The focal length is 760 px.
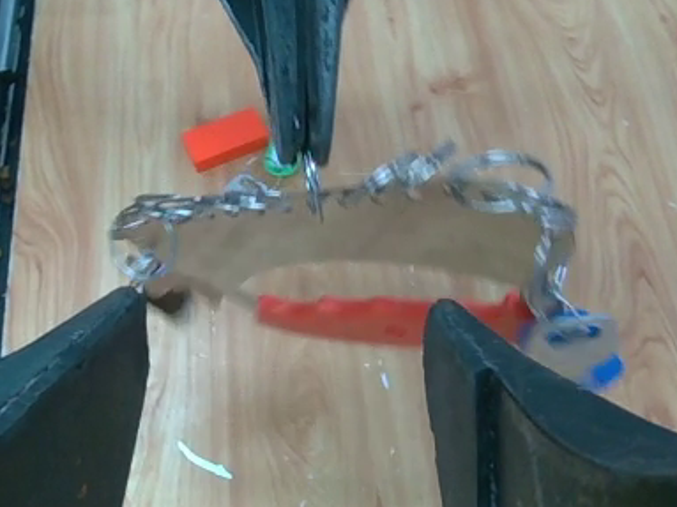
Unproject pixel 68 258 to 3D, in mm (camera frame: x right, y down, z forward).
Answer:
(-160, 3, 443)

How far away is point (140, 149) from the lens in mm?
477

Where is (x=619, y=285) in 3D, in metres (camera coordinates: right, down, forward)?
(0.167, 0.019, 0.458)

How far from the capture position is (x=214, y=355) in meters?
0.42

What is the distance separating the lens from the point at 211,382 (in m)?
0.42

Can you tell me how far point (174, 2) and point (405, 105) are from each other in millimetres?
182

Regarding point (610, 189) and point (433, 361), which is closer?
point (433, 361)

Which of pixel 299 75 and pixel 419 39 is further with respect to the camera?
pixel 419 39

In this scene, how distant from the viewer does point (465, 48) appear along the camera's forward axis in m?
0.53

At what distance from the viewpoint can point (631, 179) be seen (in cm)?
49.0

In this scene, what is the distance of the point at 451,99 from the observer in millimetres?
508

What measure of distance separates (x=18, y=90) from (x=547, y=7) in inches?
14.77

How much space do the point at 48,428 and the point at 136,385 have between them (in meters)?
0.05

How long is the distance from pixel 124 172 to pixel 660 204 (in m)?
0.34

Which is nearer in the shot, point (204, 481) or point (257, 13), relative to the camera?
point (257, 13)

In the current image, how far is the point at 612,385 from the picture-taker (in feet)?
1.42

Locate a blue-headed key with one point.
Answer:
[584,345]

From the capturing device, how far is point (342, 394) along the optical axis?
16.54 inches
